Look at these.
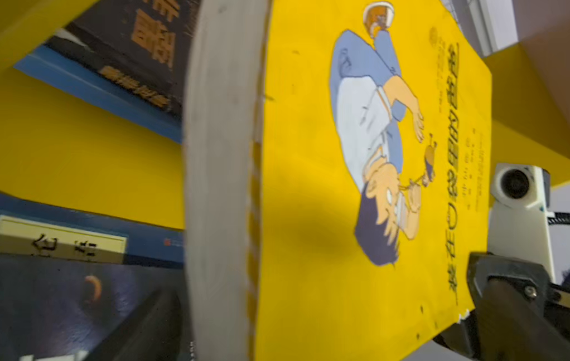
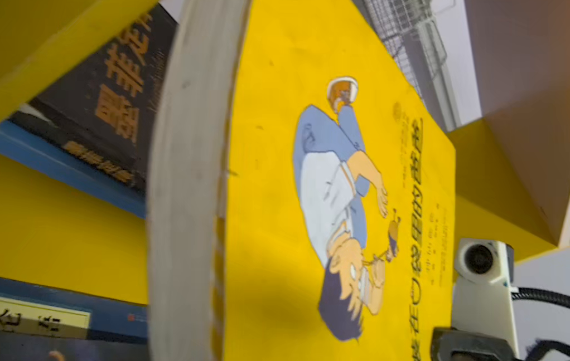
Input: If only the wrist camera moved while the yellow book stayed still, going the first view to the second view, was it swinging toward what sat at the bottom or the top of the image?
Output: The top.
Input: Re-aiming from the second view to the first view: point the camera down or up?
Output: Down.
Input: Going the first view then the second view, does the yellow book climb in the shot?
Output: No.
